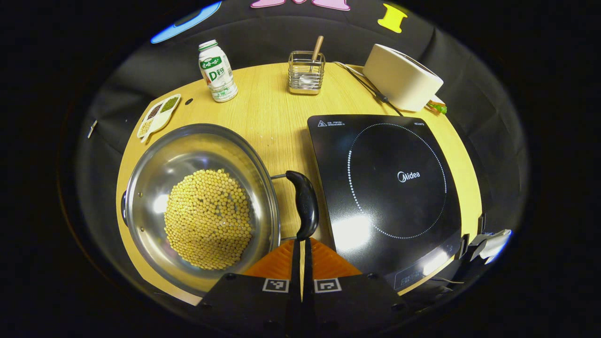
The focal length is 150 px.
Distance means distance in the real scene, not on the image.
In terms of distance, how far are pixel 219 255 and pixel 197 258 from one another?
0.048m

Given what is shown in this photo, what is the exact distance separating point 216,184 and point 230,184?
2.6cm

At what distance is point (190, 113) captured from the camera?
28.5 centimetres

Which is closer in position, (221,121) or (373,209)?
(373,209)

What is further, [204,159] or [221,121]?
[221,121]

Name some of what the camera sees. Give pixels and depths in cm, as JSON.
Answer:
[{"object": "wooden table", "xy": [267, 112], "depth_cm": 27.9}, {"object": "pot", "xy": [202, 202], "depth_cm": 19.4}, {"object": "induction cooktop", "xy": [389, 188], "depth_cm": 16.8}]

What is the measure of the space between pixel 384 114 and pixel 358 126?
158mm

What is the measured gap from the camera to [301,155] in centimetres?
24.1

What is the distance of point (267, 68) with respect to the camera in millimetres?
366

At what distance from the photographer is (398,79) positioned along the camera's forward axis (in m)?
0.227

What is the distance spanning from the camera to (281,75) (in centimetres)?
34.5

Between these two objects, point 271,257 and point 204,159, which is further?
point 204,159

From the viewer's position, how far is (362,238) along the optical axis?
146 mm

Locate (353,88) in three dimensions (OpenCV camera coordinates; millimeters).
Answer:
(141, -252, 325)

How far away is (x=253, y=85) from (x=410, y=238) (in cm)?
48.8

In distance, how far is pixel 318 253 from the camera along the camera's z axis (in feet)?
0.348

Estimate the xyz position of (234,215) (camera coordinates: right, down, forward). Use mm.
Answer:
(-94, 69, 189)

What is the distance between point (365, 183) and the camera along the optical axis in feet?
0.560
